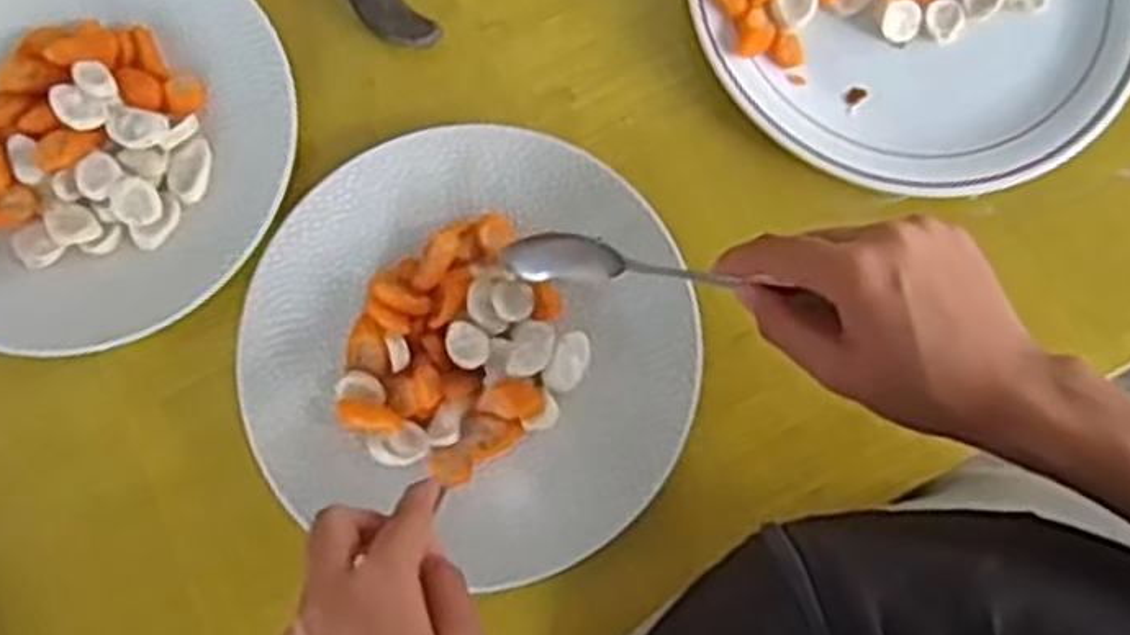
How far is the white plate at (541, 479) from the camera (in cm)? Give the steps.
Opposite edges: (233, 361), (705, 361)
Actual size ~ 21.3 cm
Size in pixels = 705 - 233 = 472 px
Focal length ~ 1220 px
Depth = focal length * actual size / size in pixels = 1220 * 21.3 / 472 = 55.1 cm
